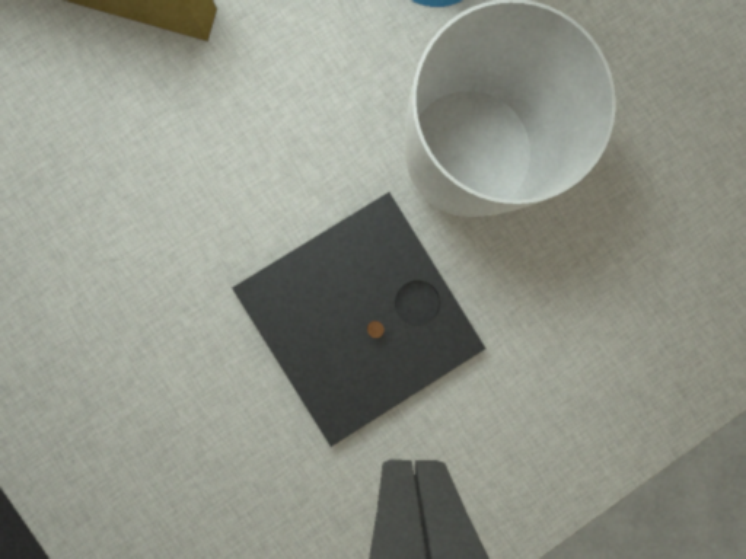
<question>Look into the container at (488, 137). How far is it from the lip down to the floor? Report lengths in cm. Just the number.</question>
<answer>11.5</answer>
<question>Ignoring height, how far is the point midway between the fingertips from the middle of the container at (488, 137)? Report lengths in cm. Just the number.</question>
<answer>17.2</answer>
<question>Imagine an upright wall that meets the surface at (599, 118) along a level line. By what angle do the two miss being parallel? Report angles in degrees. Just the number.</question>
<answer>1</answer>
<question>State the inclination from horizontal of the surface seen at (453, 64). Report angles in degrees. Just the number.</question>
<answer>85</answer>
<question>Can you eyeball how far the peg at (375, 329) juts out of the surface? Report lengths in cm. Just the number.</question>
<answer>1.1</answer>
